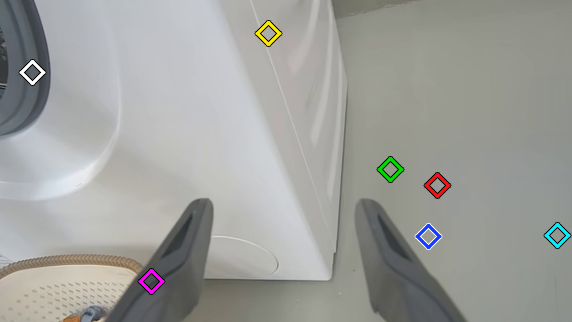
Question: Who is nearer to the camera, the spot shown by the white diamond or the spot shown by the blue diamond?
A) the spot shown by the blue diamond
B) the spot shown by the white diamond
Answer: B

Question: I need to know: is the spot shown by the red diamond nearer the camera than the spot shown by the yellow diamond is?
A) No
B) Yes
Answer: A

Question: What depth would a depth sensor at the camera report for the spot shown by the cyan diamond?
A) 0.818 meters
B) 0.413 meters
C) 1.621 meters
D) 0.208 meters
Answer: B

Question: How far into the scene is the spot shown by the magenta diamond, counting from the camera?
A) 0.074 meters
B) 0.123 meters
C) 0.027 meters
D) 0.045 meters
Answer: A

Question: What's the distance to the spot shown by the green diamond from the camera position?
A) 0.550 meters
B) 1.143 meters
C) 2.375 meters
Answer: A

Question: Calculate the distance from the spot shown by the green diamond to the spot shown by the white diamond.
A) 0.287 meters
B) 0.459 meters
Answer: B

